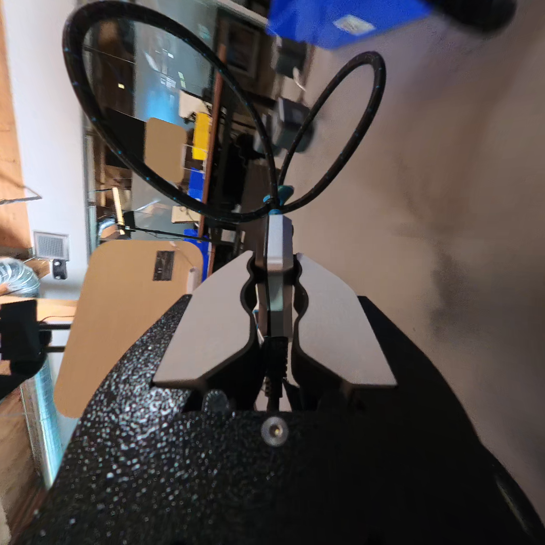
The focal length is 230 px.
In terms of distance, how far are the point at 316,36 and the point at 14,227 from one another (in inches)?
176.64

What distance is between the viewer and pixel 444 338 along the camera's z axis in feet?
0.511

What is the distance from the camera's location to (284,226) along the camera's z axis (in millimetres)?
123

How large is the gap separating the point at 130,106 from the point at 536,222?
4256 mm

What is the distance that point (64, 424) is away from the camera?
13.565ft

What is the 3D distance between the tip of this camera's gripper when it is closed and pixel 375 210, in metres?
0.144

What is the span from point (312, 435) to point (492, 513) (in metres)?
0.034

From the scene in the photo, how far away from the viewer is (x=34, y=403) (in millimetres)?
3292

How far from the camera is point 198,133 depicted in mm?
1727

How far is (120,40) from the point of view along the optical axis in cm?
283.0

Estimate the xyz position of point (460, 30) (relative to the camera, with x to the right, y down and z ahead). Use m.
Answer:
(0.140, -0.181, 0.171)

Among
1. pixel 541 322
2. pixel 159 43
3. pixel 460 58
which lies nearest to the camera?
pixel 541 322

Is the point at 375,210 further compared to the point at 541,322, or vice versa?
the point at 375,210

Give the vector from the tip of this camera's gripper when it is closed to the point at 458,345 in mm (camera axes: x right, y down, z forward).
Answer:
(119, 56, 4)

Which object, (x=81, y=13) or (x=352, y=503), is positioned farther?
(x=81, y=13)

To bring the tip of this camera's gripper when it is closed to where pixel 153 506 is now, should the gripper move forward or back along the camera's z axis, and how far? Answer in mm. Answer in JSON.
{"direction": "back", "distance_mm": 104}

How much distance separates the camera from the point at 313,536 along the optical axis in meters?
0.037

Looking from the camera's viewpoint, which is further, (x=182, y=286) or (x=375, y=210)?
(x=182, y=286)

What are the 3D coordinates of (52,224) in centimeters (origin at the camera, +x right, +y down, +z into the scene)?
(-310.7, -67.2, 323.1)

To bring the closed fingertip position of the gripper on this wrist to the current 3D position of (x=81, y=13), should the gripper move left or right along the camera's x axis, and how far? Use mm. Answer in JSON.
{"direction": "left", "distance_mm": 71}

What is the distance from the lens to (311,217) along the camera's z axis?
36.1 cm

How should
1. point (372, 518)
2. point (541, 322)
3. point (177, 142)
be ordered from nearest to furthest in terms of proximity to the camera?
1. point (372, 518)
2. point (541, 322)
3. point (177, 142)

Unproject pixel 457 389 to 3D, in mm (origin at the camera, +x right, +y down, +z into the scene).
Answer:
(118, 75, 146)

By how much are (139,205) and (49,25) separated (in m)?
2.044

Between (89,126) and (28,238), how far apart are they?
5.751 ft

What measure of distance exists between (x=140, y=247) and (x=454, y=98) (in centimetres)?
54.4

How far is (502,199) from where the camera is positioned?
13.5 cm
